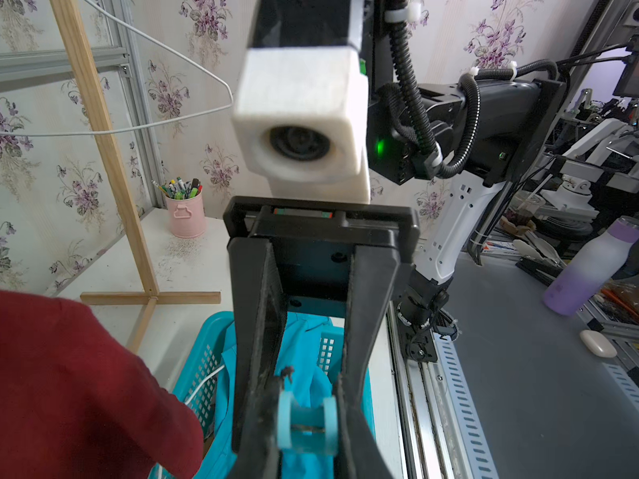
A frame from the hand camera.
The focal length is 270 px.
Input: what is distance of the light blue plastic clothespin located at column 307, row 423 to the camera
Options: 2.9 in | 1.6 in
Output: 2.9 in
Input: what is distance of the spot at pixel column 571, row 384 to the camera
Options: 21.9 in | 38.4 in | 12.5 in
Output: 21.9 in
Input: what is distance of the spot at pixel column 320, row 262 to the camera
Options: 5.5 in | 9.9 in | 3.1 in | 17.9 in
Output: 5.5 in
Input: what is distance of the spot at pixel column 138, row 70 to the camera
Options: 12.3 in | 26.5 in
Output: 26.5 in
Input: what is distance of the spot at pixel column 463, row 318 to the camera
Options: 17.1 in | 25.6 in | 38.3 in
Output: 25.6 in
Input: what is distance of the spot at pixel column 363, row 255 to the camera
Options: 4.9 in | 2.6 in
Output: 4.9 in
